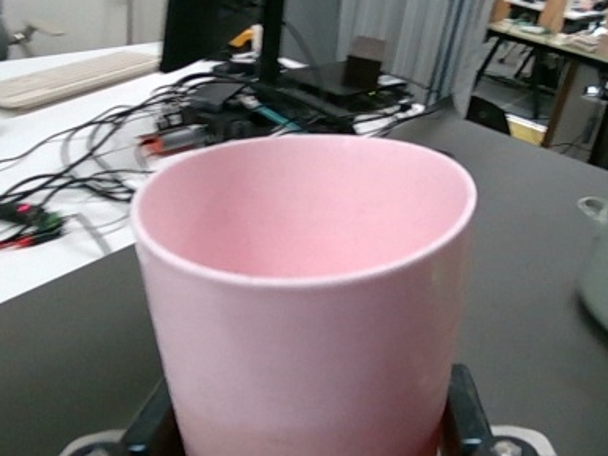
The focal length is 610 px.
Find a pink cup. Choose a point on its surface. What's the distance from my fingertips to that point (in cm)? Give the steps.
Where the fingertips would meet: pixel (320, 421), depth ≈ 16.4 cm
Pink cup: pixel (302, 258), depth ≈ 15.9 cm
Ahead = object depth - fingertip depth = 15.9 - 16.4 = -0.5 cm
Right of the fingertips ≈ -0.4 cm
Down from the fingertips ≈ -4.5 cm
Straight-line distance = √(ahead² + right² + down²) = √((-0.5)² + (-0.4)² + (-4.5)²) = 4.5 cm
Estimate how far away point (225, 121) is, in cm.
103.1
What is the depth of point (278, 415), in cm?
10.6
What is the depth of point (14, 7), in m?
2.194
